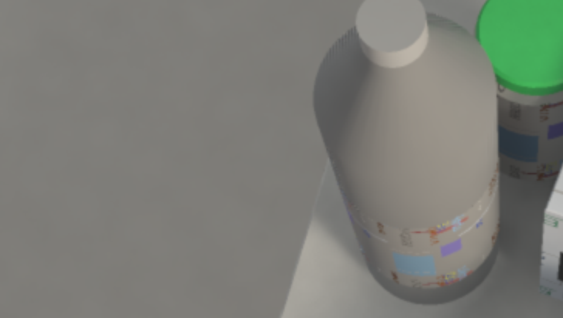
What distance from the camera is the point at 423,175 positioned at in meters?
0.660

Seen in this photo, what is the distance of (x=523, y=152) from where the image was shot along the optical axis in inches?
33.22

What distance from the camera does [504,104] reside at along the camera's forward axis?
787 mm

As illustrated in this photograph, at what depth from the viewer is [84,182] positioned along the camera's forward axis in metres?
1.630

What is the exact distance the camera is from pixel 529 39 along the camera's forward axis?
2.518 ft

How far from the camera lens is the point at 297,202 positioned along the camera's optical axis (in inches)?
62.25

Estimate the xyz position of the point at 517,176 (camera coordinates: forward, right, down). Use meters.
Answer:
(0.887, 0.149, 0.011)

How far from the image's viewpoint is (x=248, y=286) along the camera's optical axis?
1.555m

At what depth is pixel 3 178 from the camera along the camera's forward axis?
64.89 inches

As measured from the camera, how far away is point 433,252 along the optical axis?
77.3cm
